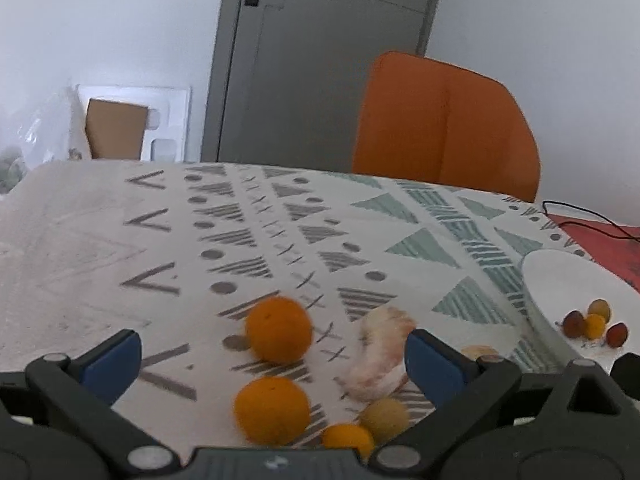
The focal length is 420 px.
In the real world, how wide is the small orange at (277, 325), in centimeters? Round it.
about 4 centimeters

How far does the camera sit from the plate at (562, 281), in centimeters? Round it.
about 37 centimeters

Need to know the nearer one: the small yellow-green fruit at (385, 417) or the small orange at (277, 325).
the small yellow-green fruit

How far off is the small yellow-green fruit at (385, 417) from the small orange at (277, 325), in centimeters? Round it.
about 8 centimeters

